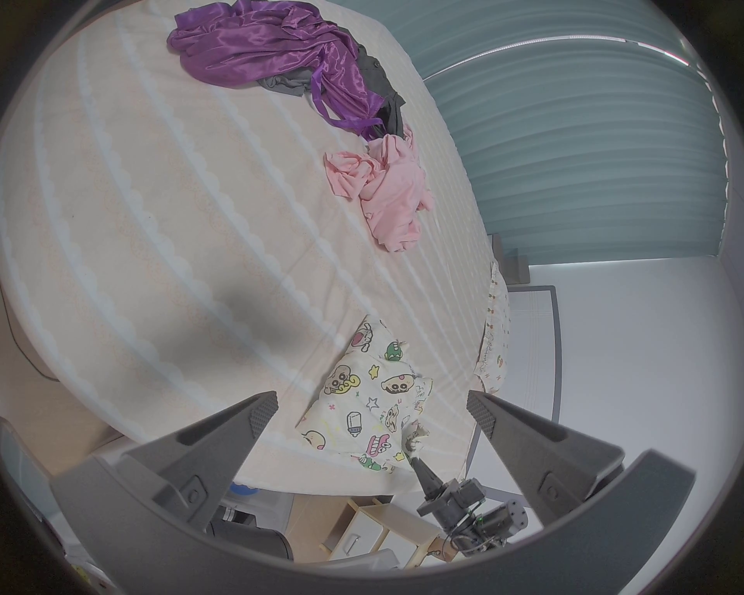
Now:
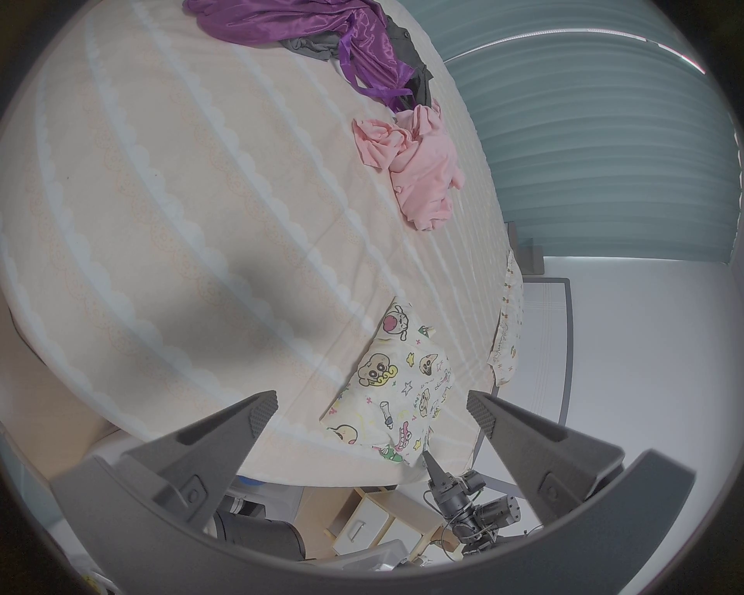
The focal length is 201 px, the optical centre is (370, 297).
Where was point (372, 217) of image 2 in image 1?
[342, 243]
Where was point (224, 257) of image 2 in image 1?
[209, 287]
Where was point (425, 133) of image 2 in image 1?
[392, 162]
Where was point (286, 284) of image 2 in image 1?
[263, 309]
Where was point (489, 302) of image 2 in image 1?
[472, 314]
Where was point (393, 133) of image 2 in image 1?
[362, 164]
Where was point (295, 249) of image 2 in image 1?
[270, 278]
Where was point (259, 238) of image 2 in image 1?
[238, 270]
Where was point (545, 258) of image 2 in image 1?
[531, 267]
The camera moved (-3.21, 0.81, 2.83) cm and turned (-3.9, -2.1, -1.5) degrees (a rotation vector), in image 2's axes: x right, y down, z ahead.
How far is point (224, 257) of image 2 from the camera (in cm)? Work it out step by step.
In image 1: (209, 287)
Lens distortion: too large to triangulate
Estimated depth ~ 14.6 cm
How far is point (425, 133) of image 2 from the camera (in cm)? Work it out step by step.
In image 1: (392, 162)
Lens distortion: too large to triangulate
Estimated depth ~ 26.4 cm
